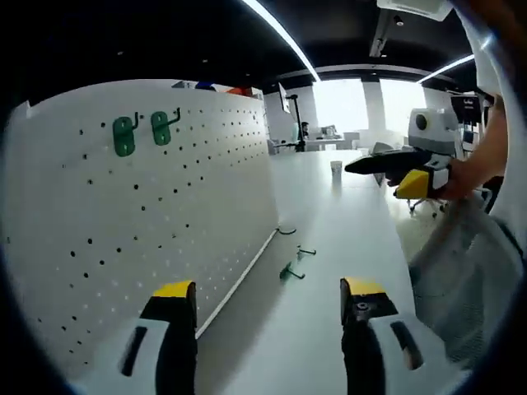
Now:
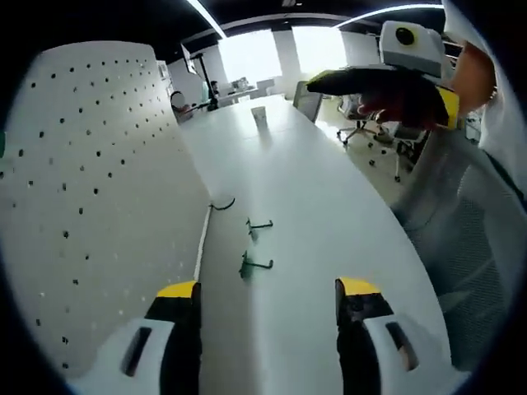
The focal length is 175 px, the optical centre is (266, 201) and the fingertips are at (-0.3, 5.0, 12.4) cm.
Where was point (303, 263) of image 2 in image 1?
[325, 282]
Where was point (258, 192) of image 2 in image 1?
[315, 229]
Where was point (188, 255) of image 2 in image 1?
[245, 257]
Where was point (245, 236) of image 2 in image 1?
[294, 254]
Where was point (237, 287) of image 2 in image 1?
[274, 283]
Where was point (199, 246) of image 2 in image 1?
[257, 254]
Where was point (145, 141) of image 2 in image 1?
[240, 161]
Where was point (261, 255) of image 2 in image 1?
[299, 270]
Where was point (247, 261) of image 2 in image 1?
[288, 269]
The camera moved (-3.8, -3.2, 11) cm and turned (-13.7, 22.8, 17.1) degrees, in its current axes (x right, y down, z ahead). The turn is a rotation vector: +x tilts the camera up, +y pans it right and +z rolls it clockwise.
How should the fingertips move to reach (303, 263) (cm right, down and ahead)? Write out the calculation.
Same point in image 1: (325, 282)
Lens distortion: too large to triangulate
Depth ≈ 23.7 cm
Right of the camera ≈ 5.3 cm
Down from the camera ≈ 9.0 cm
From the fingertips = (right, down, depth) - fingertips = (5.3, 9.0, 23.7) - (-0.3, 5.0, 12.4) = (5.6, 4.0, 11.3) cm
Between the fingers? no
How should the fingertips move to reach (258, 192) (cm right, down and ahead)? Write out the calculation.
Same point in image 1: (315, 229)
Lens distortion: too large to triangulate
Depth ≈ 38.3 cm
Right of the camera ≈ -1.8 cm
Down from the camera ≈ -1.8 cm
From the fingertips = (right, down, depth) - fingertips = (-1.8, -1.8, 38.3) - (-0.3, 5.0, 12.4) = (-1.5, -6.8, 25.9) cm
Between the fingers? no
